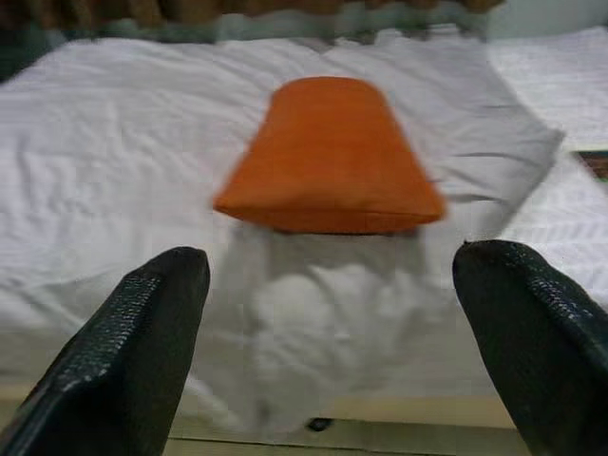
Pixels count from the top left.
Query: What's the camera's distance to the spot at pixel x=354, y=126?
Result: 485 mm.
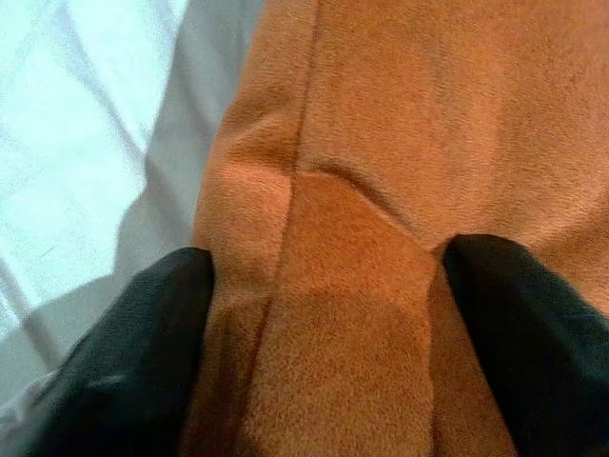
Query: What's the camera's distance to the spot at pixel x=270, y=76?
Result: 94 mm.
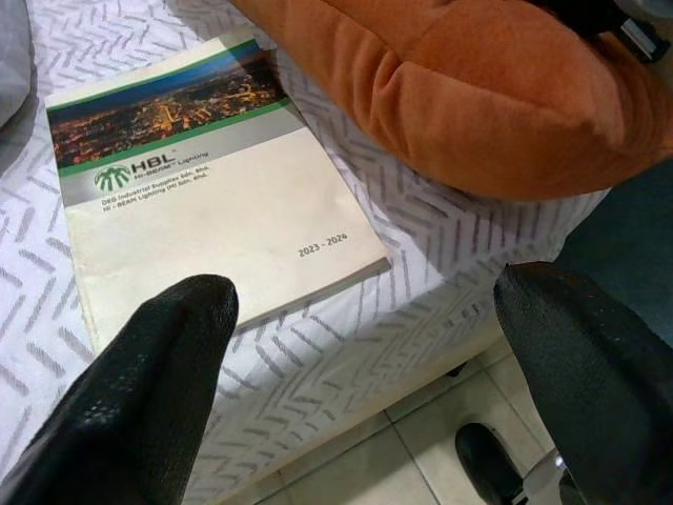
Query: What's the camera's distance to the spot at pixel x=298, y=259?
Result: 301 mm.
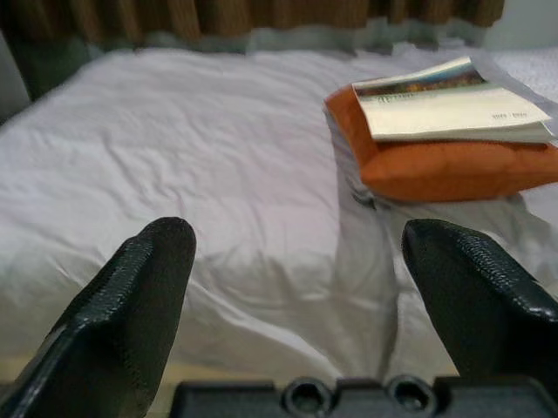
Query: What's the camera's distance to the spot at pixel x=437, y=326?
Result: 86 mm.
